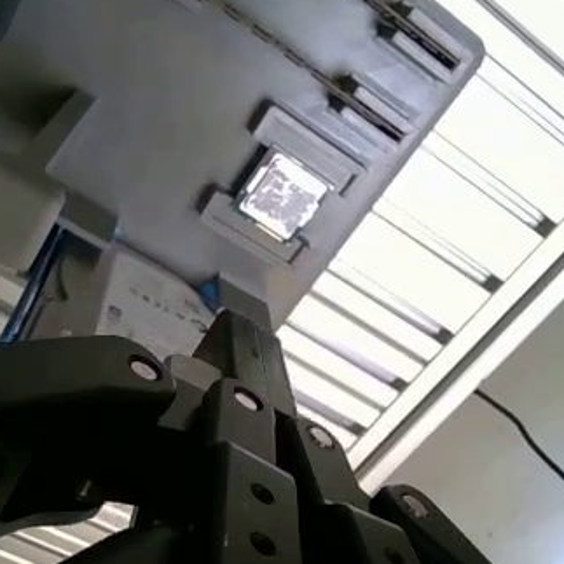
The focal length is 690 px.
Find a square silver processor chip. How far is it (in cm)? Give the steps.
Location: (280, 199)
Opposite edges: (261, 226), (303, 166)
Size in the image = √((303 − 261)² + (226 − 166)²) = 73 px
Real size ≈ 3.5 cm
Distance from the camera = focal length × real size / size in the image = 690 × 3.5 / 73 = 33.1 cm
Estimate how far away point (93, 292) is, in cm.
30.2
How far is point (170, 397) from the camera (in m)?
0.11
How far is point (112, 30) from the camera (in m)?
0.30
